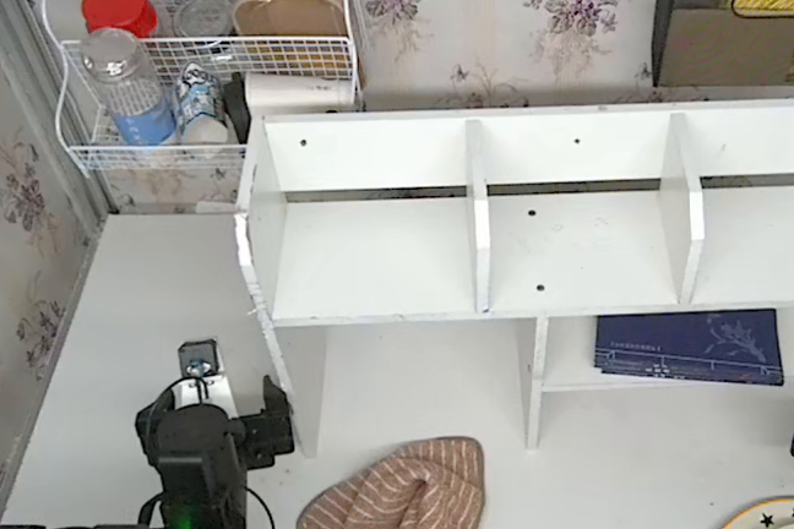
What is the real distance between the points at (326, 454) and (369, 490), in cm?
10.9
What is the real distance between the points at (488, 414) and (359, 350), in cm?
19.4
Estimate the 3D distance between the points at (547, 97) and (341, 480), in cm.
53.6
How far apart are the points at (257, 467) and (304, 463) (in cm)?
11.8
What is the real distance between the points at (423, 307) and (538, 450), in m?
0.272
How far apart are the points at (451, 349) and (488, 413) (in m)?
0.116
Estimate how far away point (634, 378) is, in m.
0.903
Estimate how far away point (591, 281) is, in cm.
82.6
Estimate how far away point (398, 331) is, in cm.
110.0
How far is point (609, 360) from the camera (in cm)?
89.4
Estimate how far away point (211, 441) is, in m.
0.716
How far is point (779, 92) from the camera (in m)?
1.156
